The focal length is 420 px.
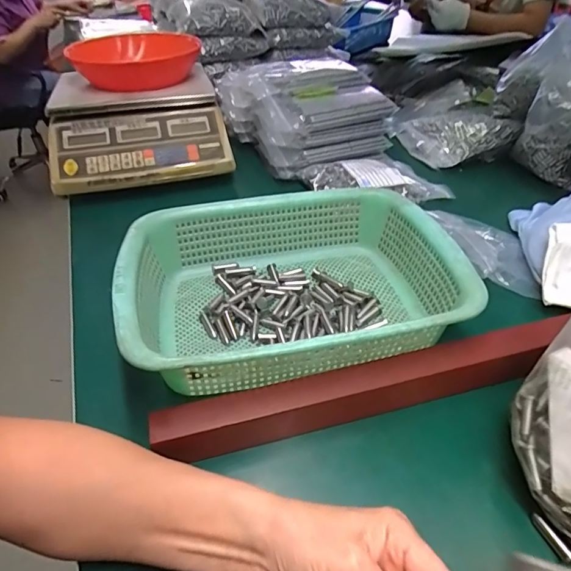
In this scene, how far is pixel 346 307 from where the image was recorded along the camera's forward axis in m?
0.419

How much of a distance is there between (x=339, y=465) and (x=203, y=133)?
0.513 meters

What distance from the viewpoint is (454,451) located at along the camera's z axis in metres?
0.321

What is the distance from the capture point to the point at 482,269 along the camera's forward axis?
44.1 cm

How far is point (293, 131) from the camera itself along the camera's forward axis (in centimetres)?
60.7

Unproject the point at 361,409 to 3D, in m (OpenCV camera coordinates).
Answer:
(0.060, 0.098, 0.334)

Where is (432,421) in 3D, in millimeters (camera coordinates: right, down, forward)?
(117, 108, 337)

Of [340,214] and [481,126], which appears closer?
[340,214]

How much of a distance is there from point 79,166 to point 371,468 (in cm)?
52.8

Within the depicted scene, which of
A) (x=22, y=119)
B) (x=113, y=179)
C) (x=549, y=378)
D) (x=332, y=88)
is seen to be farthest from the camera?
(x=22, y=119)

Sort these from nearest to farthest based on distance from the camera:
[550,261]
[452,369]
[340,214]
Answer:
[452,369], [550,261], [340,214]

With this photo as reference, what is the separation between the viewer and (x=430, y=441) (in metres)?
0.326

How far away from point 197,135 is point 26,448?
0.495m

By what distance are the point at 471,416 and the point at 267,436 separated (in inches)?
6.45

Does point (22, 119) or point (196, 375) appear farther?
point (22, 119)

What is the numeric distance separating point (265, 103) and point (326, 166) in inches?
5.78

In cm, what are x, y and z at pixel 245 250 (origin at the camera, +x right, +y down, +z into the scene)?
(-4.5, -4.0, 48.0)

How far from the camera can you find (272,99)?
637mm

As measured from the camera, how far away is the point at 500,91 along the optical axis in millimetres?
684

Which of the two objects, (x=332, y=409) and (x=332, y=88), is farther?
(x=332, y=88)

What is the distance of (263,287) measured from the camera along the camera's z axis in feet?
1.473

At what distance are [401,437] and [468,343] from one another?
3.75 inches

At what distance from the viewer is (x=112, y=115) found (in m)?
0.613
